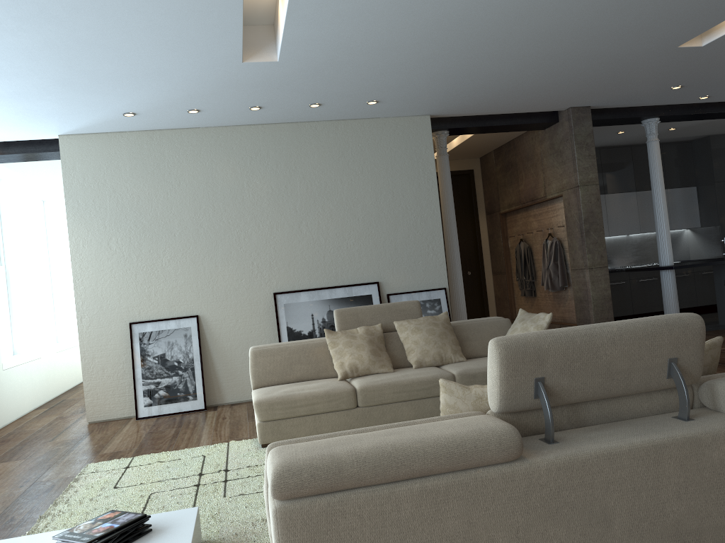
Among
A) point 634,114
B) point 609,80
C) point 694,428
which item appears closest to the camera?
point 694,428

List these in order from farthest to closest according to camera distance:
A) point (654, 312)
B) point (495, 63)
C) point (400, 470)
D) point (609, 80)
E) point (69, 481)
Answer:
point (654, 312) → point (609, 80) → point (495, 63) → point (69, 481) → point (400, 470)

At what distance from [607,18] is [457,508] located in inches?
171

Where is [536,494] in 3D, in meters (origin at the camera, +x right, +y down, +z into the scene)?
(0.52, 0.66, 1.87)

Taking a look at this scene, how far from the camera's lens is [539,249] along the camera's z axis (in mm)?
8964

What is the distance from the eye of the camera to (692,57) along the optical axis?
6120 millimetres

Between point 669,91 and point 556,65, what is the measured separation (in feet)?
7.52

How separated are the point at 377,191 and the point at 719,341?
16.4ft

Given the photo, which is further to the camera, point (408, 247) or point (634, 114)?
point (634, 114)

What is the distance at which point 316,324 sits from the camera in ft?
22.5

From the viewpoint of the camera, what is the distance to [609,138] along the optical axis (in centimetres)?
995

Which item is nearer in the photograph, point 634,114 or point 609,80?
point 609,80

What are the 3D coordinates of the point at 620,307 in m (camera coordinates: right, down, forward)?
(4.18, 0.58, 10.16)

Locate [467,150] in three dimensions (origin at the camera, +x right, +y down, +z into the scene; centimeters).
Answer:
(162, -188, 970)

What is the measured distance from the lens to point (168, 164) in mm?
6690

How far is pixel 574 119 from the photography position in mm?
7611

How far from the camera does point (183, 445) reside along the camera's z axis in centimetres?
505

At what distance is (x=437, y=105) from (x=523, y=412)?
17.3 feet

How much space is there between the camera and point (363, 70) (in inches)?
216

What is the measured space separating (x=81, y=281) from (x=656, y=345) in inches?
230

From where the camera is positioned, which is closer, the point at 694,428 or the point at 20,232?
the point at 694,428

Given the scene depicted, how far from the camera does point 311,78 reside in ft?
18.2

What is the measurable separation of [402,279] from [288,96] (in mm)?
2403
